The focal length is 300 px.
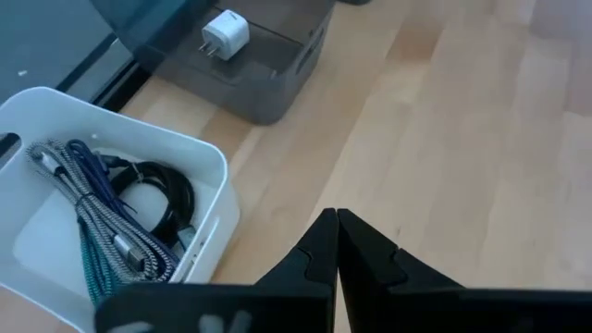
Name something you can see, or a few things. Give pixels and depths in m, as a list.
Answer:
- white bin [211, 174]: 0.245 m
- white charger cube [224, 36]: 0.304 m

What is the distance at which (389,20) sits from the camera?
37.0 cm

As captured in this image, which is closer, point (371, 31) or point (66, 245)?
point (66, 245)

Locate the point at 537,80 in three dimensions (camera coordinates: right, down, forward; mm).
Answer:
(258, -97, 319)

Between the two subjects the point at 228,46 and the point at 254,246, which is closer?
the point at 254,246

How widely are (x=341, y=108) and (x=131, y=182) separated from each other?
0.21m

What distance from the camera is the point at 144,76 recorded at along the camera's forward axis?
33.2 cm

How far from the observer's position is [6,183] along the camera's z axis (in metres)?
0.24

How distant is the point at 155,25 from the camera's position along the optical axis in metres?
0.33

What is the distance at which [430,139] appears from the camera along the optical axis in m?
0.29

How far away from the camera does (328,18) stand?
278 millimetres

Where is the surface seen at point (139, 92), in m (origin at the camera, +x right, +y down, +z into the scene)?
(-0.174, -0.085, 0.325)

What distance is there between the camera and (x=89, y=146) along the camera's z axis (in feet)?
0.91

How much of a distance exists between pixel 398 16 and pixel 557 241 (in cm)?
29.7

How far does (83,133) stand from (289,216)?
0.659 feet

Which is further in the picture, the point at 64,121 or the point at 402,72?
the point at 402,72

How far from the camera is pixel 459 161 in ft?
0.90

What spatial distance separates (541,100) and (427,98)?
0.12 m
